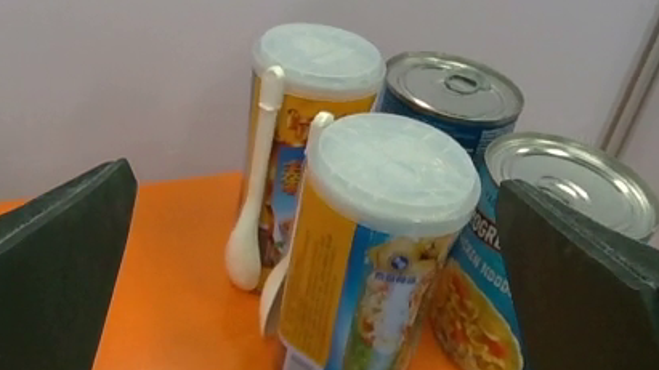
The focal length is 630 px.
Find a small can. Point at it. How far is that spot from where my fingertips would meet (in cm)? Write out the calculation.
Where the fingertips would meet: at (312, 186), depth ~ 14.9 cm
Small can: at (390, 183), depth ~ 22.2 cm
Forward = object depth - fingertip depth = 22.2 - 14.9 = 7.3 cm
Right of the fingertips ~ 2.7 cm
Down from the fingertips ~ 0.8 cm
Distance = sqrt(forward**2 + right**2 + down**2) = sqrt(7.3**2 + 2.7**2 + 0.8**2) = 7.8 cm
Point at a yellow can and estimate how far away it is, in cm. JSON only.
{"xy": [332, 69], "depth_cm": 29.5}
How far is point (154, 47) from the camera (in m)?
0.586
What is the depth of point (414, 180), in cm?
22.6
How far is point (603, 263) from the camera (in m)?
0.092
